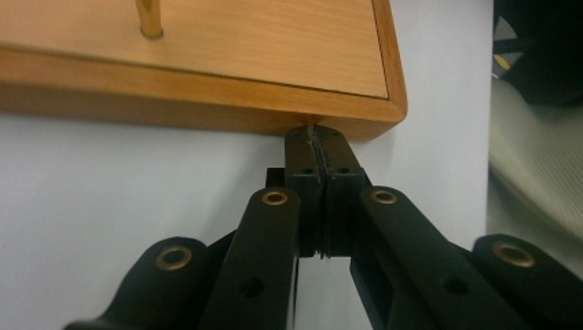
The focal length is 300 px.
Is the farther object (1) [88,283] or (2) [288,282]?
(1) [88,283]

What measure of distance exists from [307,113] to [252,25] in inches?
1.24

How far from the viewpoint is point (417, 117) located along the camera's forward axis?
0.139 meters

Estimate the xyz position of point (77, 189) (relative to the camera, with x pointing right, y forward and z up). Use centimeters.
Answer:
(-6.1, 8.5, -0.7)

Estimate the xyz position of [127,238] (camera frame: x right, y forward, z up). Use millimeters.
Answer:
(-47, 86, -22)

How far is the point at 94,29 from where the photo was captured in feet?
0.238

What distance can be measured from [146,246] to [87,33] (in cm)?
5.9

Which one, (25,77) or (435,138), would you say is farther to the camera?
(435,138)

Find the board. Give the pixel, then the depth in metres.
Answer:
[205, 48], 0.081 metres

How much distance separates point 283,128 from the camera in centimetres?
9.4

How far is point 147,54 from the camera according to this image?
0.075 m

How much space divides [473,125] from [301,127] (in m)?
0.106

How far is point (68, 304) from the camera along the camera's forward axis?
7.7cm

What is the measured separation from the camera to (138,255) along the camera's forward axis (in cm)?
8.6

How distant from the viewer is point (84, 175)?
0.087 meters

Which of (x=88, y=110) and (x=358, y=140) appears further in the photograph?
(x=358, y=140)

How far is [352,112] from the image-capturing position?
0.307ft

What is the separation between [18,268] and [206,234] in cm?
4.7
